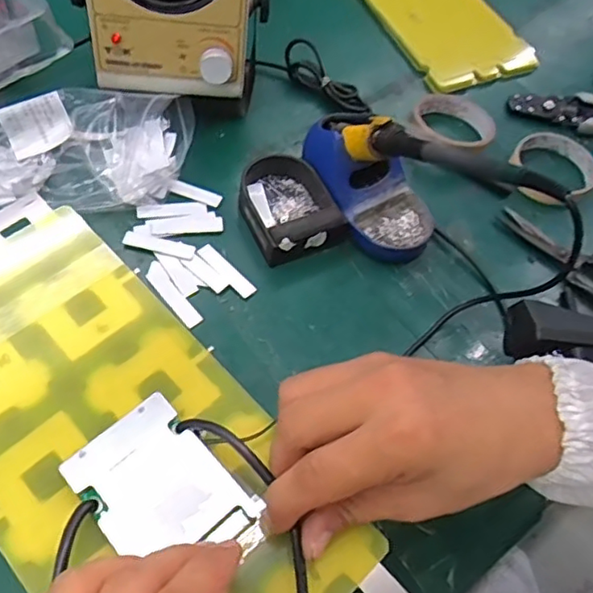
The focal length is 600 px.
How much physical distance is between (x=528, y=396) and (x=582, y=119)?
1.535 feet

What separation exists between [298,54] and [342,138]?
0.522 ft

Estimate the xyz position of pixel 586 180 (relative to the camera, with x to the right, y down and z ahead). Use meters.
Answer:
(0.291, -0.117, 0.626)

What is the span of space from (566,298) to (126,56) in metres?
0.454

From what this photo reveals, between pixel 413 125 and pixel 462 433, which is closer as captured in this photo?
pixel 462 433

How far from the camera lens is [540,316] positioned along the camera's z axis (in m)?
0.356

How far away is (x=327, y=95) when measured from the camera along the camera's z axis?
63.6cm

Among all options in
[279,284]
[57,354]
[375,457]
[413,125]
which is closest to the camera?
[375,457]

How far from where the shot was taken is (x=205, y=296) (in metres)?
0.511

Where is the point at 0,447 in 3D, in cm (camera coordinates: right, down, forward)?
(-15.0, 7.7, 29.8)

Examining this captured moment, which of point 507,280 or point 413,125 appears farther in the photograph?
point 413,125

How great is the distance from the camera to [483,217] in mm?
592

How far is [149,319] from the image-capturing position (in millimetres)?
342

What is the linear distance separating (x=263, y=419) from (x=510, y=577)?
0.413 metres

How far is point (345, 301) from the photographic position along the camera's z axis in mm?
530

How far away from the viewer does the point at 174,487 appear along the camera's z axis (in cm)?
28.8

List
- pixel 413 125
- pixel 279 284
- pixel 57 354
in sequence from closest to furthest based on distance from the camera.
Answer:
pixel 57 354 → pixel 279 284 → pixel 413 125

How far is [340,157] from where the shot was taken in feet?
1.744

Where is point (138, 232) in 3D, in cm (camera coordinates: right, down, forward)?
(-14.3, -5.8, 53.4)

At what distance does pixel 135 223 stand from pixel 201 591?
15.03 inches

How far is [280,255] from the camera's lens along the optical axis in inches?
20.72

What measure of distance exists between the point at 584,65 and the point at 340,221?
0.369 meters

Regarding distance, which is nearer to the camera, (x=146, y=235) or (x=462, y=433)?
(x=462, y=433)
